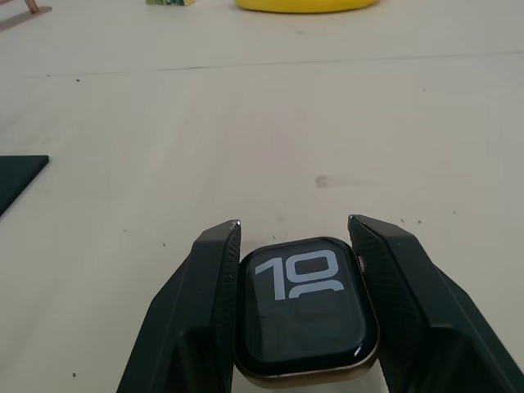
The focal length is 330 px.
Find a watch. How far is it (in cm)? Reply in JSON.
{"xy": [305, 309], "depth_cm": 7.9}
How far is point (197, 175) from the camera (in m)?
0.17
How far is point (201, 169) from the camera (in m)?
0.18
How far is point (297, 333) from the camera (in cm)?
7.5
